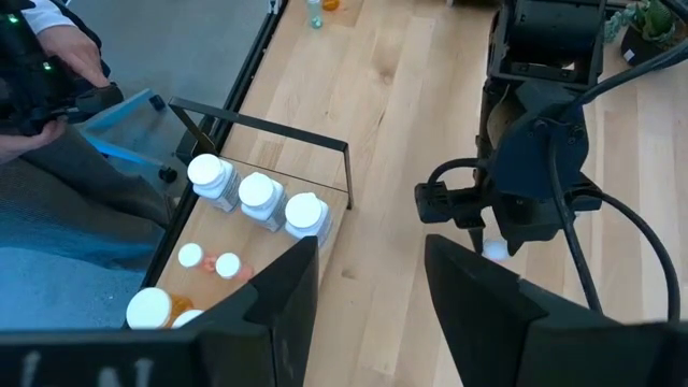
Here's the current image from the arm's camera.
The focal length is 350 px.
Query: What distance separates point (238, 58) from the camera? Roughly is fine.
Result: 168 cm
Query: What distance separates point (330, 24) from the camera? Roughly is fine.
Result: 65 cm
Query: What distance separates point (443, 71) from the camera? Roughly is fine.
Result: 59 cm
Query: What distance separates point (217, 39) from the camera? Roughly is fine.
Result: 174 cm
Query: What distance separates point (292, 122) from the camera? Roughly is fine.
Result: 57 cm
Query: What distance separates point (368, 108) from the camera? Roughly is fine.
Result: 57 cm
